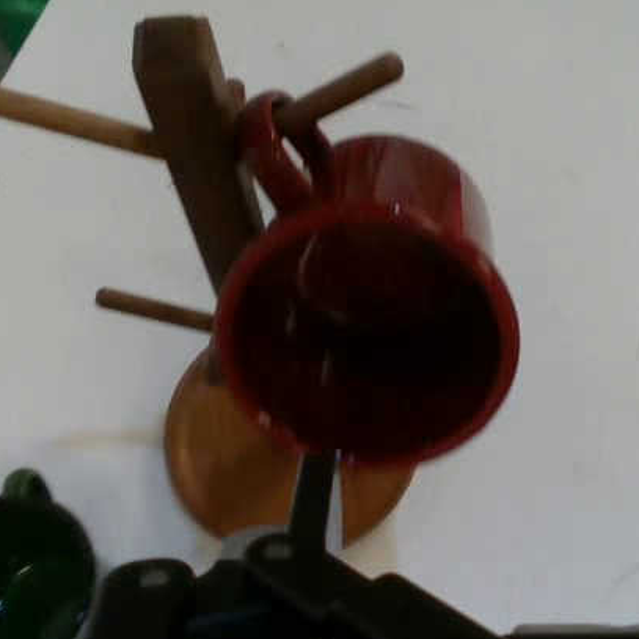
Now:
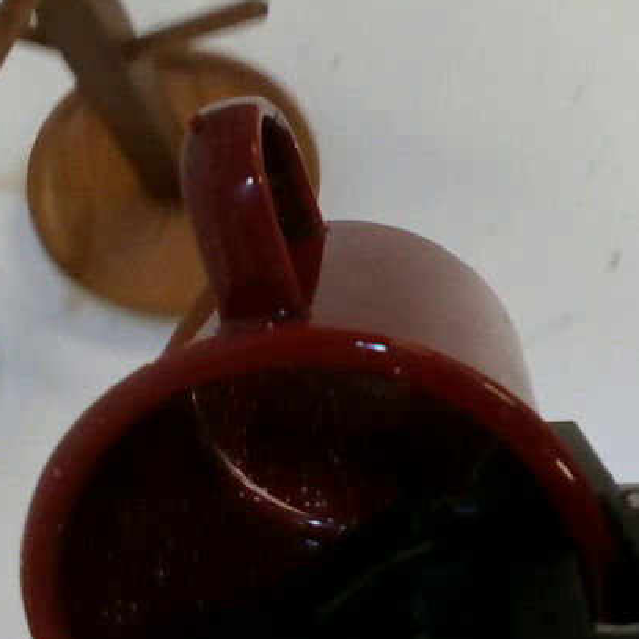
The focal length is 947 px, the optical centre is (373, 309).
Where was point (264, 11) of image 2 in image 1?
hidden
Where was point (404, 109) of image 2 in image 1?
hidden
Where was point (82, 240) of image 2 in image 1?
[212, 490]
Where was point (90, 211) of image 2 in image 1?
[218, 463]
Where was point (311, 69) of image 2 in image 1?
hidden
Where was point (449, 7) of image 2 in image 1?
[521, 273]
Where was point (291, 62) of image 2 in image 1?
hidden
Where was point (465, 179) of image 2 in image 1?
[549, 424]
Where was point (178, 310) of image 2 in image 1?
hidden
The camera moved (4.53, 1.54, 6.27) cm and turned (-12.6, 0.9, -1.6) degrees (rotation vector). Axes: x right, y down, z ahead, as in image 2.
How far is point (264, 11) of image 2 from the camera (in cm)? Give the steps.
In image 1: hidden, so can't triangulate
Depth by eye ≈ 34.1 cm
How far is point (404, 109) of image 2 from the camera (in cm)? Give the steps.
In image 1: hidden, so can't triangulate
Depth by eye ≈ 51.0 cm
